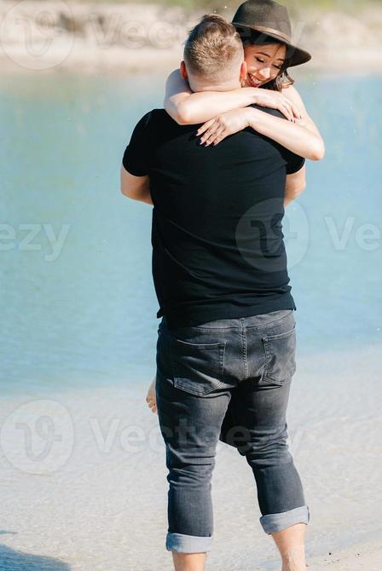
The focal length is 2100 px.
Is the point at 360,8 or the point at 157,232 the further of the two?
the point at 360,8

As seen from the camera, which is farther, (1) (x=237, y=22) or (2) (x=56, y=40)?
(2) (x=56, y=40)

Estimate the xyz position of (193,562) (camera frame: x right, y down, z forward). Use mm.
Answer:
(7, 617, 4688)

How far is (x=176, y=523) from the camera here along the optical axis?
4.65 m

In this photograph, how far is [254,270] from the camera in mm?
4562

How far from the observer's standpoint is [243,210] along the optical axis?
4521mm

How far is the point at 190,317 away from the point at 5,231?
388 inches

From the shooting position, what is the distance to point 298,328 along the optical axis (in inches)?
414

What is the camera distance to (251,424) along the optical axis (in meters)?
4.73

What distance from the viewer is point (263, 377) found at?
4.59 metres

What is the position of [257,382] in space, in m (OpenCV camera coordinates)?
(0.14, 0.21, 4.60)

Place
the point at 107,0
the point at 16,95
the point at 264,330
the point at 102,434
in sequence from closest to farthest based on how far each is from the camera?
the point at 264,330
the point at 102,434
the point at 16,95
the point at 107,0

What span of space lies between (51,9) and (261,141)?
38883 mm

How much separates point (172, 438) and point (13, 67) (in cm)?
3234

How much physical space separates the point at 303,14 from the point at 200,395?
4305 centimetres

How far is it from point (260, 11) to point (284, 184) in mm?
391

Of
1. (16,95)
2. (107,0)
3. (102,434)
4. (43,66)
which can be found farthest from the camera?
(107,0)

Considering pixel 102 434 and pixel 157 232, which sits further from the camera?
pixel 102 434

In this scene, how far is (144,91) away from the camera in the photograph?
1192 inches

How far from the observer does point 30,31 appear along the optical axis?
40832 millimetres

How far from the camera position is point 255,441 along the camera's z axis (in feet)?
15.6

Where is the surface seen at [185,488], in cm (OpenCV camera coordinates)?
(-1, 45, 464)

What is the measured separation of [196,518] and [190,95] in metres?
0.93
